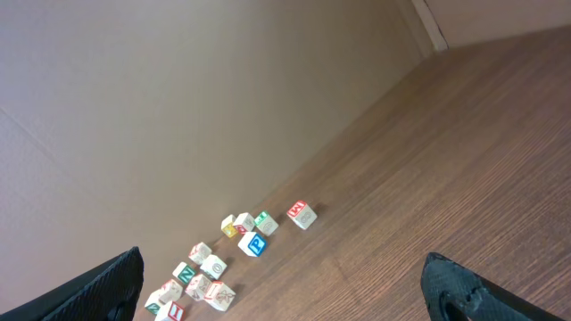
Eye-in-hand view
The left/right displacement of the blue-lettered cube at 252,243 relative to the tool tip is 2 inches to the left.
